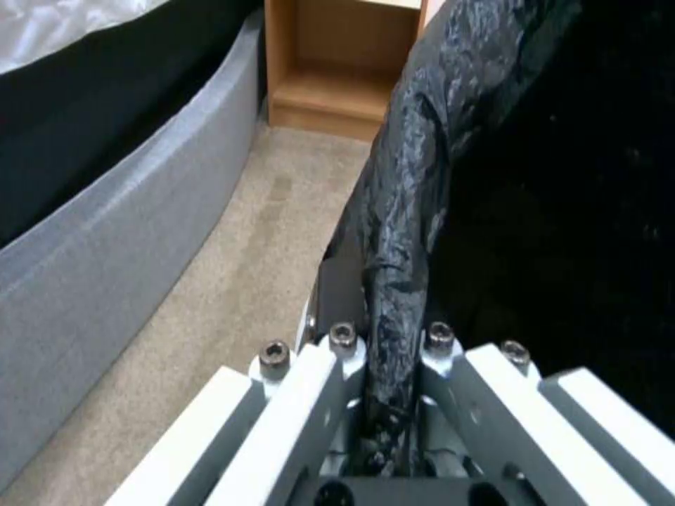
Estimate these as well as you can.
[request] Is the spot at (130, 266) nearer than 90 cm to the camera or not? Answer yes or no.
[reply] yes
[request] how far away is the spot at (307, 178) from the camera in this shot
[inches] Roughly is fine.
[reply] about 33 in
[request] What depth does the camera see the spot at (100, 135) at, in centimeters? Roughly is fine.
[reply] about 46 cm
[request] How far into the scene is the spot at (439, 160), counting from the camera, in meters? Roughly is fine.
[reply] about 0.11 m
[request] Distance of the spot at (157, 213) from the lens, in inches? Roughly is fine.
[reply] about 21 in
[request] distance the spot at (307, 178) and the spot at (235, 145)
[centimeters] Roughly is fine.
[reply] about 18 cm
